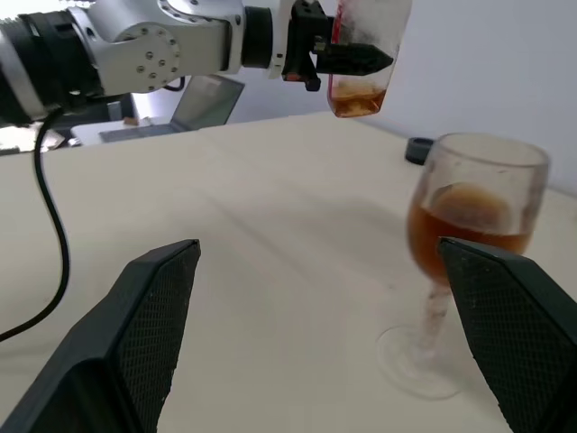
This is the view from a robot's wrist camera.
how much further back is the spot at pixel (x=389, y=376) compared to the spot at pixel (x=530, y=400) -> The spot at pixel (x=389, y=376) sits 19.5 cm further back.
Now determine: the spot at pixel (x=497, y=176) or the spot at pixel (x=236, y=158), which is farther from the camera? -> The spot at pixel (x=236, y=158) sits farther back.
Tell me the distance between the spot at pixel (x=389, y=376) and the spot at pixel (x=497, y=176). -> It's about 16.2 cm.
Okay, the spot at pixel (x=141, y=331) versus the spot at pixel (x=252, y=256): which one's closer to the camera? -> The spot at pixel (x=141, y=331).
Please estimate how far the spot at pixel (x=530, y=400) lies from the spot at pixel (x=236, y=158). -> Around 58.9 cm.
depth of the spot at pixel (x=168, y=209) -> The camera is 45.1 cm from the spot at pixel (x=168, y=209).
